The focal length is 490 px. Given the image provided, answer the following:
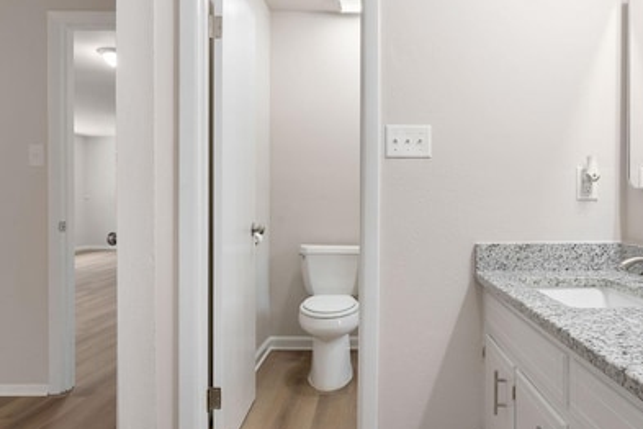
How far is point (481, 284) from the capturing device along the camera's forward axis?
169 centimetres

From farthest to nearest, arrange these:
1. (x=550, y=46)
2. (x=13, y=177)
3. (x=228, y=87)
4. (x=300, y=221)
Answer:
(x=300, y=221) > (x=13, y=177) > (x=228, y=87) > (x=550, y=46)

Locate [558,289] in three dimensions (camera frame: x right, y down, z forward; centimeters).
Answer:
(78, 24, 151)

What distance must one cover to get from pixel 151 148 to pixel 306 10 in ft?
6.75

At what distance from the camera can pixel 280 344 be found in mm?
3472

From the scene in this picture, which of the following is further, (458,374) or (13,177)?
(13,177)

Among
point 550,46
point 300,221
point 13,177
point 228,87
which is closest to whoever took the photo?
point 550,46

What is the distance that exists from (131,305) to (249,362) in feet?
2.92

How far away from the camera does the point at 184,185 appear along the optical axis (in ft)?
5.89

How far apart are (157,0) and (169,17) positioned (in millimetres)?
73

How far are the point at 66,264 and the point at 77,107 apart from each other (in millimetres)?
5373

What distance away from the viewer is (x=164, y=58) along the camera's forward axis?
174cm

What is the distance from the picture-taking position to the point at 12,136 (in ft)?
9.17

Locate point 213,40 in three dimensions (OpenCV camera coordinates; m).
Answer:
(-0.41, -0.69, 1.96)

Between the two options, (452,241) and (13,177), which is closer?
(452,241)

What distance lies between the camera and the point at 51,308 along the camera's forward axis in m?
2.78

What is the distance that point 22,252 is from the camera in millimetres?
2803

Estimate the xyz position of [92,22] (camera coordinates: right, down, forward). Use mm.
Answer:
(-1202, -1031, 2731)

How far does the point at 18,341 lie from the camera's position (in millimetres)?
2838

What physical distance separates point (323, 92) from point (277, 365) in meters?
1.83

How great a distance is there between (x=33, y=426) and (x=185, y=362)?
1148 mm

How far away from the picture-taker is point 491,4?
1676mm
